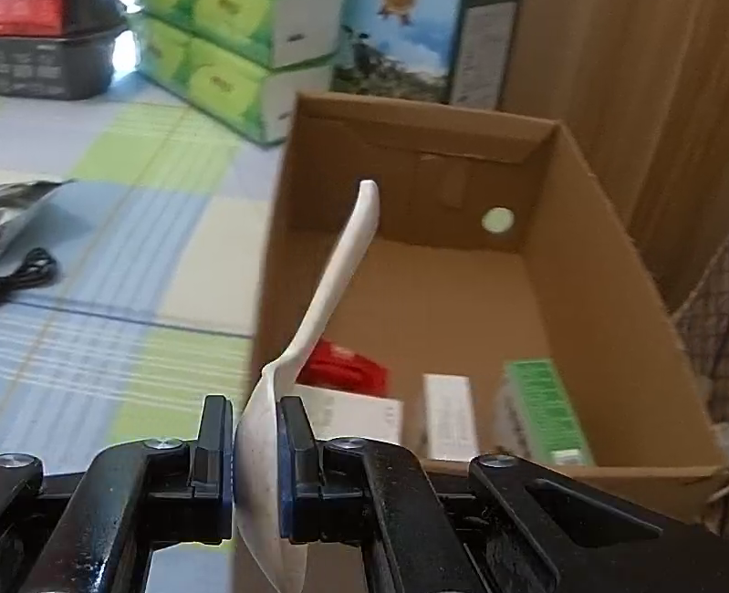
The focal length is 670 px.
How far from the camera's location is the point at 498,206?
56.6 cm

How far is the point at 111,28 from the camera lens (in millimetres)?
685

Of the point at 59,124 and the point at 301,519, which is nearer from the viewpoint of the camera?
the point at 301,519

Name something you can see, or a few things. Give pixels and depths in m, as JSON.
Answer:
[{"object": "open cardboard box", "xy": [444, 312], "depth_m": 0.527}]

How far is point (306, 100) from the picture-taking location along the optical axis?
49.8 centimetres

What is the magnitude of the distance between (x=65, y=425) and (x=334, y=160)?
0.287 m

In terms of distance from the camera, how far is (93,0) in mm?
656

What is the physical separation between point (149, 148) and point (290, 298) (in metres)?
0.274

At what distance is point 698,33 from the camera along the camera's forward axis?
78.4 centimetres

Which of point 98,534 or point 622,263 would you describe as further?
point 622,263

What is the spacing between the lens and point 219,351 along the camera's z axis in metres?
0.465

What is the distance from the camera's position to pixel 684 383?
31.1 cm

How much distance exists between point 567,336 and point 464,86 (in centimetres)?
31.3

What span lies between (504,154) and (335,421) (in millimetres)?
261

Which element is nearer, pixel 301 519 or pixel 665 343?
pixel 301 519

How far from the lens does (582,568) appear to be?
66 mm

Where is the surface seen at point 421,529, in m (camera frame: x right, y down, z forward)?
(0.007, 0.026, 0.075)

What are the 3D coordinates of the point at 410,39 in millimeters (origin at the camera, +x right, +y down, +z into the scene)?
(51, -254, 650)
